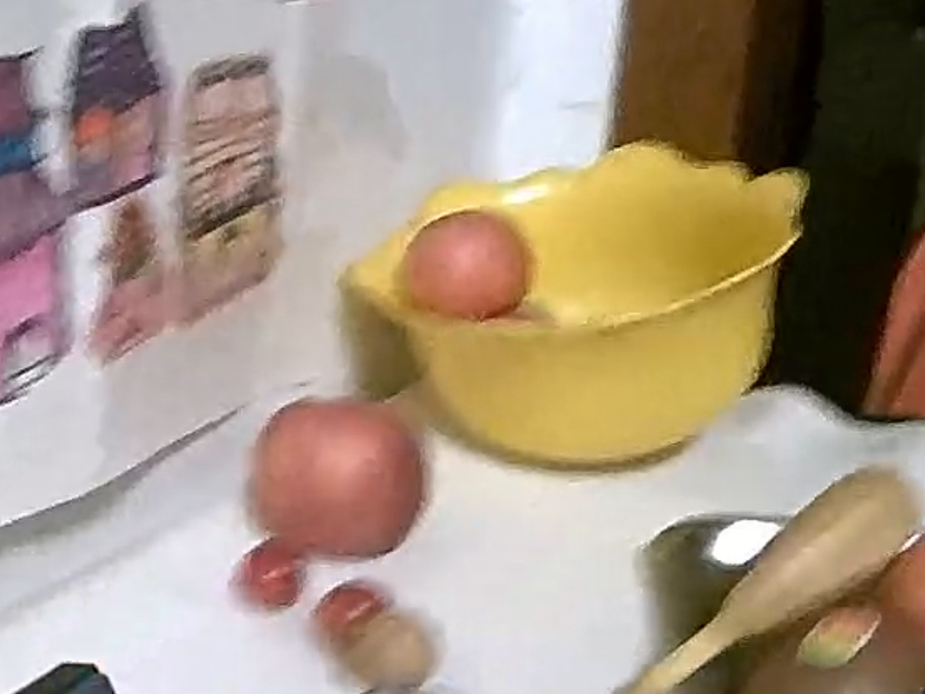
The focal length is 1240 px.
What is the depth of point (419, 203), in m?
0.681
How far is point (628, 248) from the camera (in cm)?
69.6
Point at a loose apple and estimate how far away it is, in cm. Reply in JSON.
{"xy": [337, 475], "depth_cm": 46.5}
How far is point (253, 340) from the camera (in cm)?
53.4
